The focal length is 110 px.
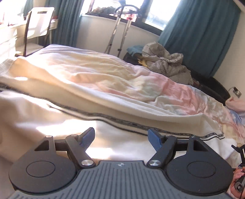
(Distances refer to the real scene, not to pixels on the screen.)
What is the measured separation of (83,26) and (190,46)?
5.356 ft

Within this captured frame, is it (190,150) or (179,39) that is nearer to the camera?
(190,150)

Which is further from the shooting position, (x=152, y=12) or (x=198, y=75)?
(x=198, y=75)

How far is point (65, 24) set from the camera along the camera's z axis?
127.0 centimetres

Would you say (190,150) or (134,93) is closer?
(190,150)

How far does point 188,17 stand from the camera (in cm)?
105.7

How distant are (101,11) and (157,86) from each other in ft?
5.525

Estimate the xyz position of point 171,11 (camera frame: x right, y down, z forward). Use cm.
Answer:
(77.5, -140.3, 121.9)

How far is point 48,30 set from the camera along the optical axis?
3.100 ft

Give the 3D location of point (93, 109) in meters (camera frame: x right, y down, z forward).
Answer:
(-0.064, 0.015, 0.261)

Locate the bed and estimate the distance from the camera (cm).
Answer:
(191, 98), 59.8 cm

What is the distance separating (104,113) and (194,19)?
1.833m

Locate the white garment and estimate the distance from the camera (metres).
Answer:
(107, 107), 0.266 metres

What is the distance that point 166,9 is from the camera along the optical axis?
4.012 ft

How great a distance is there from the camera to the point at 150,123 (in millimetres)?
291

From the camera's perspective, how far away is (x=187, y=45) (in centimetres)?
135.7

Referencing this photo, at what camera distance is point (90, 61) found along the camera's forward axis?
458 millimetres

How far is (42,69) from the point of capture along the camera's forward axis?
242 mm

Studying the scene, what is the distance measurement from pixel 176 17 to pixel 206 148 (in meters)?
1.696
